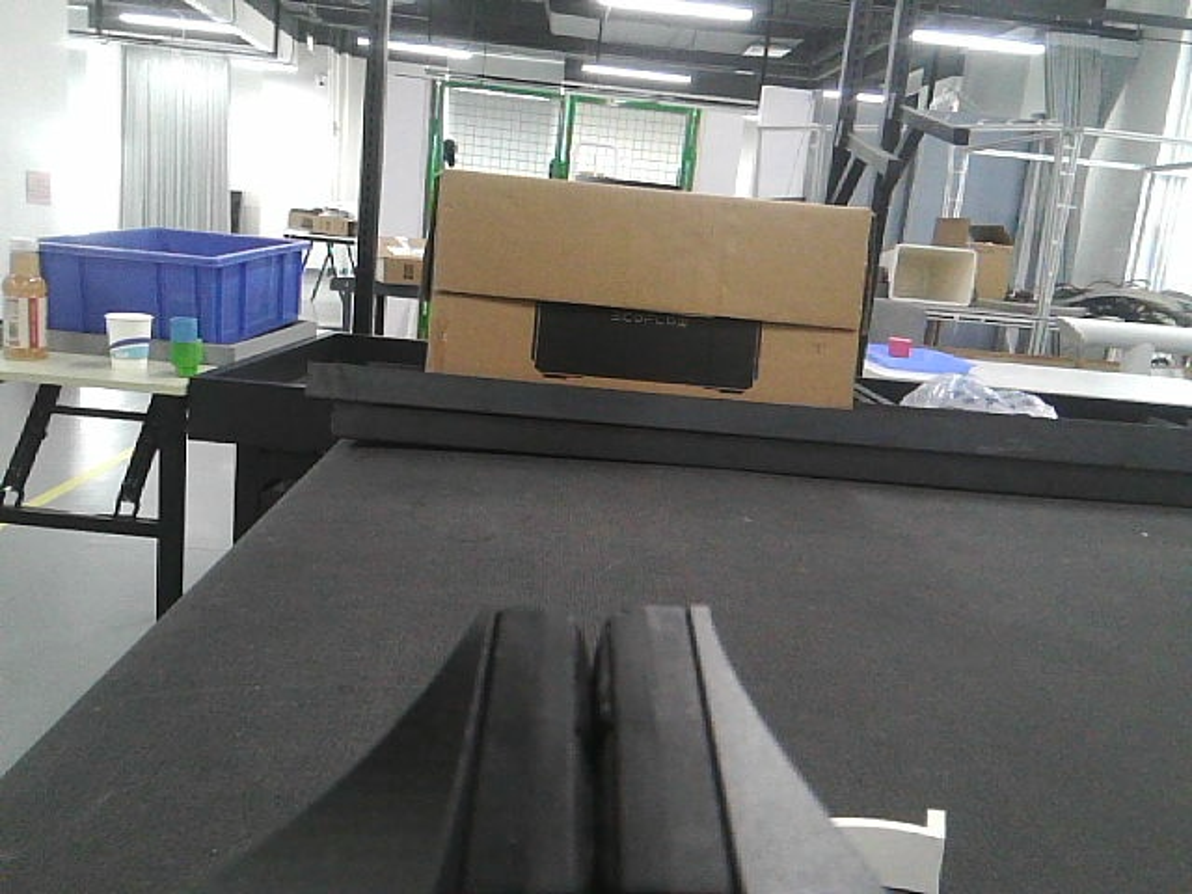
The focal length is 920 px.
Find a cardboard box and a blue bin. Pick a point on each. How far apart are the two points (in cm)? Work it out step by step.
Cardboard box: pixel (647, 287), depth ≈ 95.2 cm
Blue bin: pixel (172, 285), depth ≈ 143.7 cm
Difference across the image ≈ 70.2 cm
Depth difference = 143.7 - 95.2 = 48.5 cm
Distance = sqrt(difference across the image^2 + depth difference^2) = sqrt(70.2^2 + 48.5^2) = 85.3 cm
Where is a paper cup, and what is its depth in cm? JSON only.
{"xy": [129, 341], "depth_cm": 137.3}
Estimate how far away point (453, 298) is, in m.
0.944
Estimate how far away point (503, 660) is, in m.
0.097
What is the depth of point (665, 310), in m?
0.956
